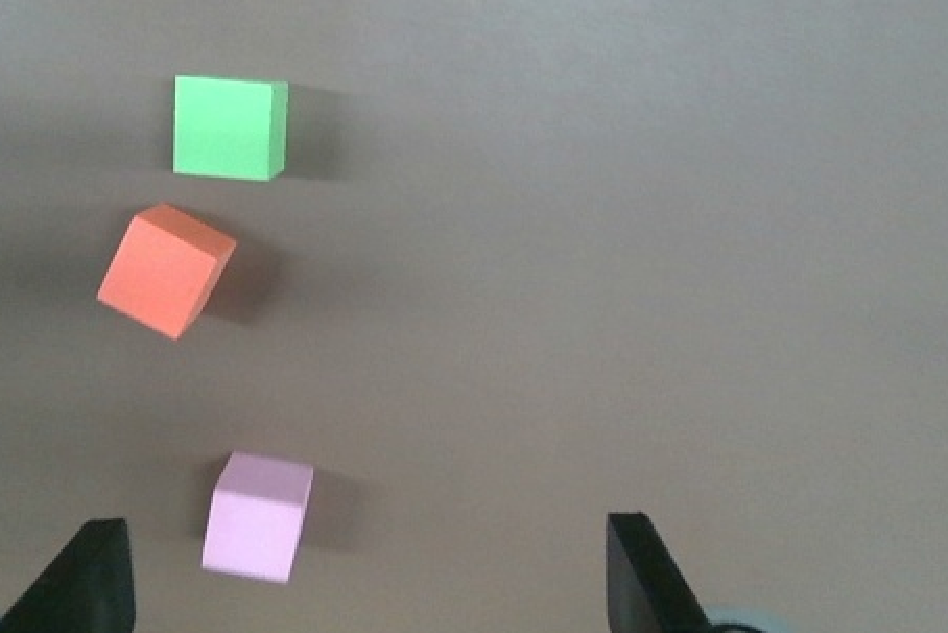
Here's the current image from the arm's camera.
Question: Suppose the image is cut in two down the middle and only the right piece is saved. Is the orange block at (x=172, y=260) in the saved piece?
Answer: No

Question: Between saying the pale pink block at (x=259, y=502) is on the photo's right and saying it is on the photo's left, which is the mistake, the first or the second?
Answer: The first

Question: Sideways bump of the pale pink block at (x=259, y=502) with the gripper: leading edge is right or left, camera view?
Answer: Left

